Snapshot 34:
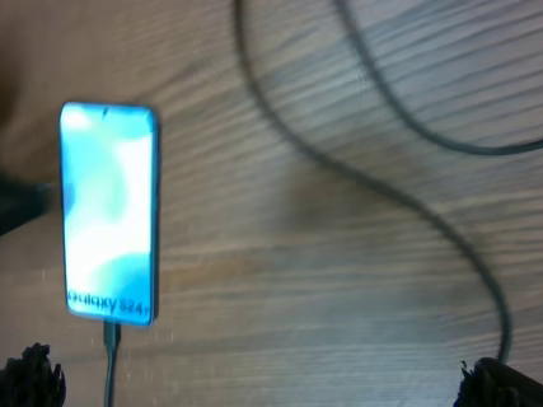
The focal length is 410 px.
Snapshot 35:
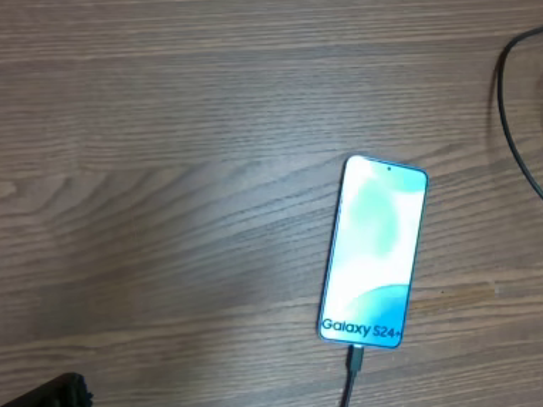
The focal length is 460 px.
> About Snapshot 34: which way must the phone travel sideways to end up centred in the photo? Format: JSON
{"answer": "right"}
